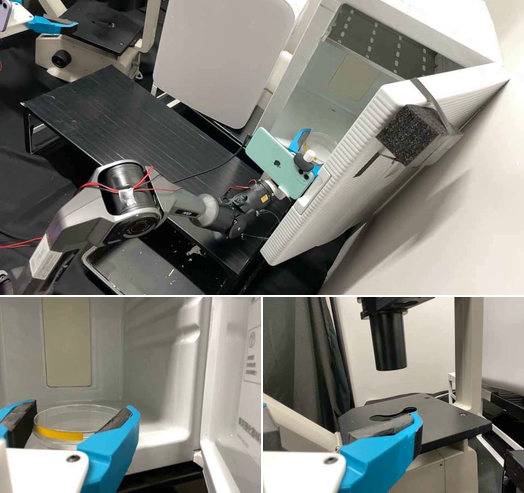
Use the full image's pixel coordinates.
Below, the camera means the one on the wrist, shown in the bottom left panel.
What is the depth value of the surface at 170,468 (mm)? About 209 mm from the camera.
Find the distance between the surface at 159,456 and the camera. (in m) The surface at 159,456 sits about 0.199 m away.
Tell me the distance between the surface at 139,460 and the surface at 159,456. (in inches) About 0.9 in, straight-line.
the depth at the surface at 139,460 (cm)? Depth: 19.1 cm.
